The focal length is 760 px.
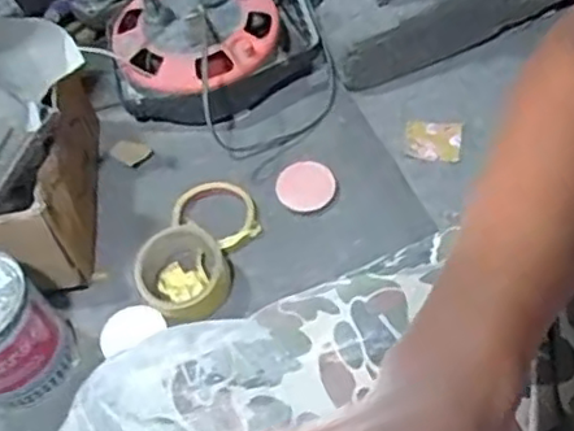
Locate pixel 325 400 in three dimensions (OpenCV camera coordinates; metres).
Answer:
(0.022, 0.108, 0.442)

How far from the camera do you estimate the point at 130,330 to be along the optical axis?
782mm

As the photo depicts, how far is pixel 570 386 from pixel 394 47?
580 millimetres

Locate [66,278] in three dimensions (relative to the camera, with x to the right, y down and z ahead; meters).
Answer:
(-0.229, 0.065, 0.803)

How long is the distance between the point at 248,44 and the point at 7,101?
10.77 inches

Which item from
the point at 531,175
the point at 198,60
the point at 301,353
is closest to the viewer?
the point at 531,175

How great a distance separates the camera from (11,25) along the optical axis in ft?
2.450

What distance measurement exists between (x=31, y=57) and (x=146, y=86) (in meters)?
0.138

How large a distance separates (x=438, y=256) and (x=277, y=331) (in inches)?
4.44

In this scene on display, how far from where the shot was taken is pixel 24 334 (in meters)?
0.704

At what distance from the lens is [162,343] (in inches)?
18.77

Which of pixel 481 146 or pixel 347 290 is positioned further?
pixel 481 146

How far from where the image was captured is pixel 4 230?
28.93 inches

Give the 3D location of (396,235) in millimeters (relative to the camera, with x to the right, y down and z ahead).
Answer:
(121, 22, 827)

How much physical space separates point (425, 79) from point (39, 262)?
510 millimetres

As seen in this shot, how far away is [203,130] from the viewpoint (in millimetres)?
912

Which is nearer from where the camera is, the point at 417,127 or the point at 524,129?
the point at 524,129

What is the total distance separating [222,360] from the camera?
45.2 cm

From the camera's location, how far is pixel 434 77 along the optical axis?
952 mm

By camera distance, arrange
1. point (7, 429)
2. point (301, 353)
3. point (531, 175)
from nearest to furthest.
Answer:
point (531, 175), point (301, 353), point (7, 429)

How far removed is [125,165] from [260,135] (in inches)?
6.43

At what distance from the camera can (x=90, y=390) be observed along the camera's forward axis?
1.524 ft
